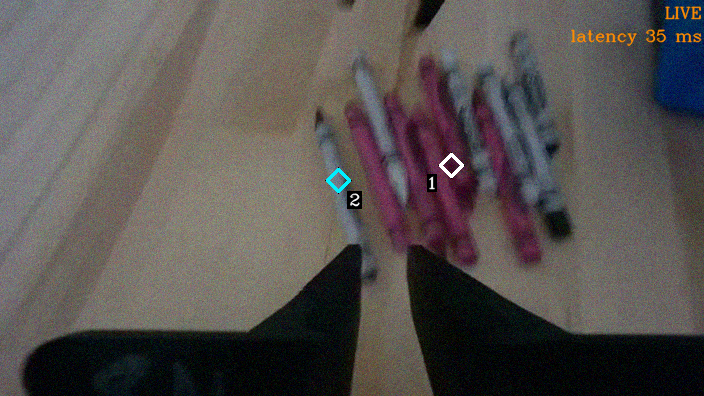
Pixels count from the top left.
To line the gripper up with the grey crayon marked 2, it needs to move 18 millimeters to the left.
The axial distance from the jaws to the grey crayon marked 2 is 64 millimeters.
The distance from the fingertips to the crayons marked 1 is 75 millimeters.
